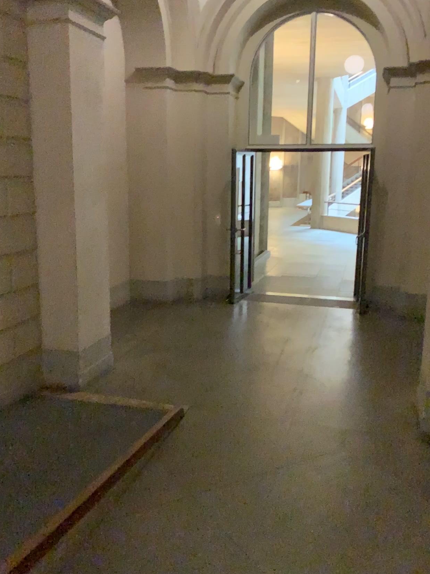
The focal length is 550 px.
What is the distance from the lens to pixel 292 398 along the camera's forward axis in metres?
4.46

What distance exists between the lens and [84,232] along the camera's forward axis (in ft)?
14.6

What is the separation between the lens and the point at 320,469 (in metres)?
3.43

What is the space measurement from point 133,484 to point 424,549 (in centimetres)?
157

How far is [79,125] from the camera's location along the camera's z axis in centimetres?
425

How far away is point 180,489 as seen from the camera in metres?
3.18

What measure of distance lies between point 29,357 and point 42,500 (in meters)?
1.82

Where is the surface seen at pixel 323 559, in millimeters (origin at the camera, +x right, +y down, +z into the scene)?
(512, 1286, 2647)

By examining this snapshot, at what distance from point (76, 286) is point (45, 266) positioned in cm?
32

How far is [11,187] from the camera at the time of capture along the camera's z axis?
13.3 ft

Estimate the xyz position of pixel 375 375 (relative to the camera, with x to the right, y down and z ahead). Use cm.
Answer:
(143, 78, 494)

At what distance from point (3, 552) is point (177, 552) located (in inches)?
31.1

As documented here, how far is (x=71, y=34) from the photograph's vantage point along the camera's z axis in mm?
4097

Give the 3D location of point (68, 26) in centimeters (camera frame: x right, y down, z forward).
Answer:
(-109, -194, 408)

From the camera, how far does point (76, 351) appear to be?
453cm

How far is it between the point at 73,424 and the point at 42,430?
207mm

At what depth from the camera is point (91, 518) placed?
9.48 ft

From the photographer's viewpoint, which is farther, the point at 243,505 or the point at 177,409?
the point at 177,409

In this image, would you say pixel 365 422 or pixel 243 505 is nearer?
pixel 243 505

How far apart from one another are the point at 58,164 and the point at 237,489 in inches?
107
